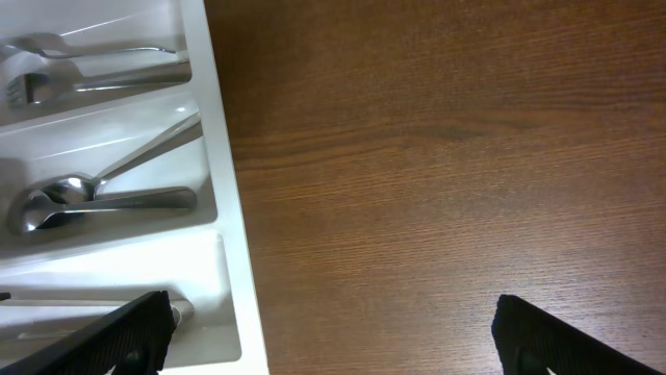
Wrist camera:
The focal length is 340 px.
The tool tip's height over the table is 18.7 cm.
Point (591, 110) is 0.0 cm above the table.
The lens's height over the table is 28.1 cm.
